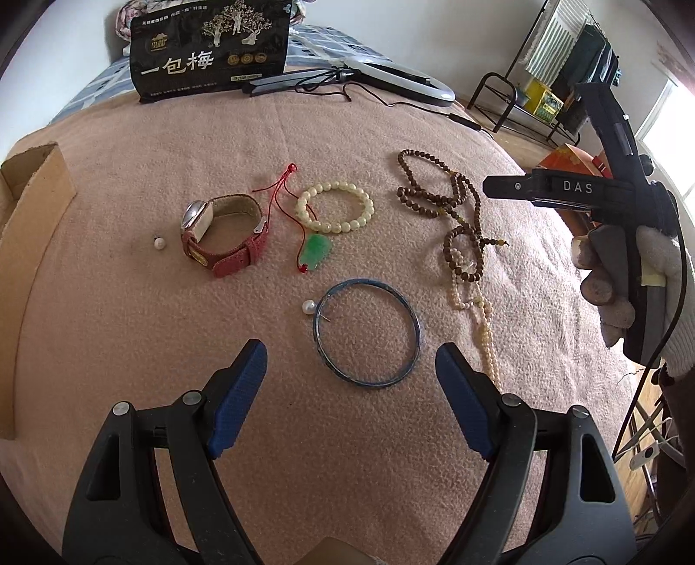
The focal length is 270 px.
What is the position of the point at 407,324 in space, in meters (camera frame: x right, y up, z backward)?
(0.039, -0.033, -0.172)

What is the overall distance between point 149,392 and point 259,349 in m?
0.09

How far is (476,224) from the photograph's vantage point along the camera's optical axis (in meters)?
0.24

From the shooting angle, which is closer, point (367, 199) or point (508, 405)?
point (508, 405)

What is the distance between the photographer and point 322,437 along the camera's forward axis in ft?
0.41

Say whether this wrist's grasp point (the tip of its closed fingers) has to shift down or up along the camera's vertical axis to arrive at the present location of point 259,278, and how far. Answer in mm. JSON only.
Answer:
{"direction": "up", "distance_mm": 32}

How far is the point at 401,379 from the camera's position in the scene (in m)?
0.15

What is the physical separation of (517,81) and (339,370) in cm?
228.4

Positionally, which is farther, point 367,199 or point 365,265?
point 367,199

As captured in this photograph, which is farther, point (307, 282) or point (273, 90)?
point (273, 90)

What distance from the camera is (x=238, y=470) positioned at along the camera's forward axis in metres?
0.10

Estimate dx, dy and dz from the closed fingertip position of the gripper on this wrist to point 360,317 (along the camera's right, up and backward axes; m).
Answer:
(0.008, 0.008, -0.035)

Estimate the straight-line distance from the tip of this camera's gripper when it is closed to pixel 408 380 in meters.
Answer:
0.05

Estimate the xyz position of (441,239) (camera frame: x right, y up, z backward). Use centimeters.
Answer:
(8.1, 3.0, -22.2)

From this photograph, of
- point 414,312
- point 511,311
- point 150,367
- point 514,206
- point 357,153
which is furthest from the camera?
point 514,206

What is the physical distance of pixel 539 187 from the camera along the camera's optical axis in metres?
0.13

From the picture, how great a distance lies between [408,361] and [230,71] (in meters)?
0.42

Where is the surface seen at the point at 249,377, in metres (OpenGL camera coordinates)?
(-0.035, -0.037, -0.086)

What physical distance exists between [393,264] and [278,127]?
0.675 feet

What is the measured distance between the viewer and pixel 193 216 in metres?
0.15

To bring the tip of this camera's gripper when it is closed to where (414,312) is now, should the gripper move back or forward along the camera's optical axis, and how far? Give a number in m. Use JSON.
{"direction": "forward", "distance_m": 0.047}

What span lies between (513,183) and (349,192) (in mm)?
137

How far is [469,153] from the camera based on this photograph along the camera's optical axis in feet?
1.12

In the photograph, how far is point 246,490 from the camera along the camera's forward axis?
0.10m

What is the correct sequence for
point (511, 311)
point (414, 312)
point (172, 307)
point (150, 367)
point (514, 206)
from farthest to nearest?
point (514, 206) > point (511, 311) > point (414, 312) > point (172, 307) > point (150, 367)

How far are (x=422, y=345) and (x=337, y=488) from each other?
10.5 cm

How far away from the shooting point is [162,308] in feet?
0.45
